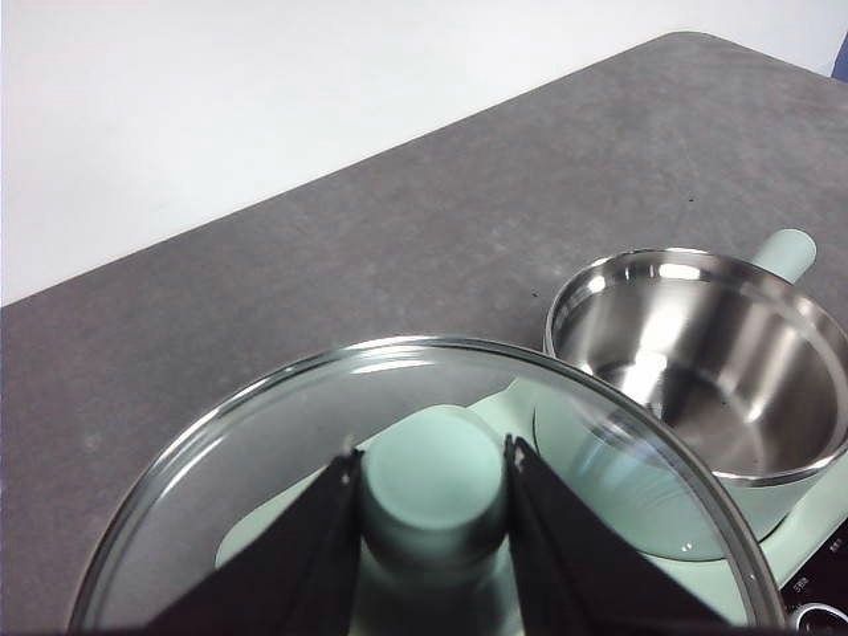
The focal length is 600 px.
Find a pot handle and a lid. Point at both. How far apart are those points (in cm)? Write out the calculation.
Pot handle: pixel (787, 252), depth ≈ 39.4 cm
Lid: pixel (231, 473), depth ≈ 15.8 cm
Gap in the image plane ≈ 29.5 cm
Depth gap = 39.4 − 15.8 = 23.6 cm
Distance = √(gap in the image plane² + depth gap²) = √(29.5² + 23.6²) = 37.8 cm
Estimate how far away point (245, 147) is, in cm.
60.7
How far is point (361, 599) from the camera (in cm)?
11.3
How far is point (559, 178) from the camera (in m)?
0.662
